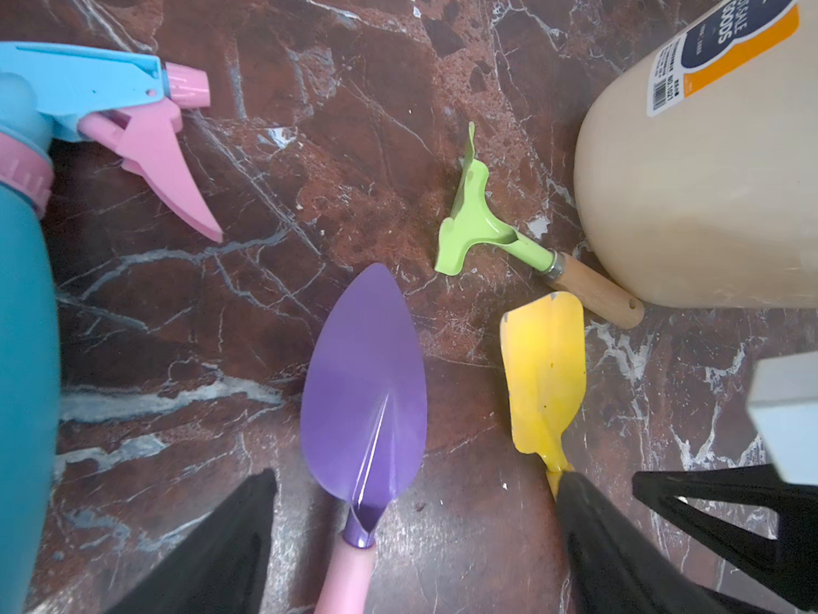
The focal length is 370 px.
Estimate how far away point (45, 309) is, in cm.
11.2
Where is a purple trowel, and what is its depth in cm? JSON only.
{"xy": [363, 416], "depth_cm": 15.5}
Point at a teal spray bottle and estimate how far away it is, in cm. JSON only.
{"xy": [24, 93], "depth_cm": 12.1}
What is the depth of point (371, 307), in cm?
17.8
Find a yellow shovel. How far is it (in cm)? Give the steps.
Location: (541, 330)
Opposite edges: (540, 298), (551, 488)
Size in pixels = sqrt((551 - 540)^2 + (488 - 298)^2) = 190 px
Actual size: about 11.1 cm
Depth = focal length * actual size / size in pixels = 370 * 11.1 / 190 = 21.6 cm
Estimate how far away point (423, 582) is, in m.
0.189
